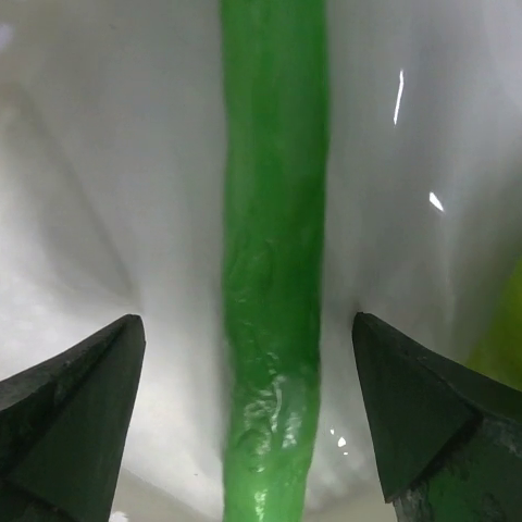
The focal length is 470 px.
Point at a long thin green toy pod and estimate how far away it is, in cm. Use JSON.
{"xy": [275, 81], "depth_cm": 9.7}
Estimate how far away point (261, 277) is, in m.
0.113
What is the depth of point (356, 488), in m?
0.196
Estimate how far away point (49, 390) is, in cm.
8.6
